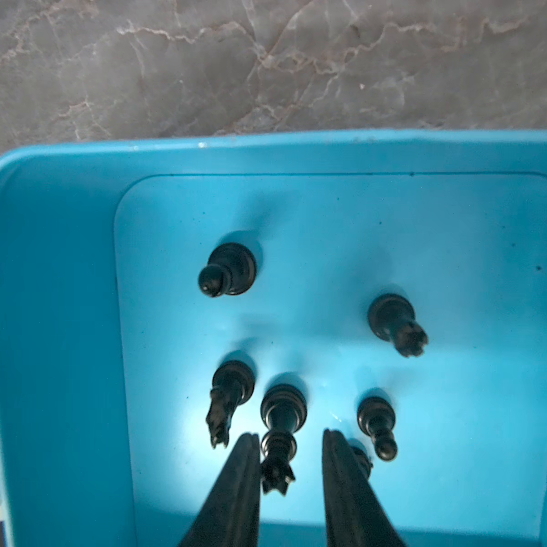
<question>fingertips—the blue tray near x=50, y=331 distance? Report lengths in cm. Number only.</question>
<answer>7.9</answer>
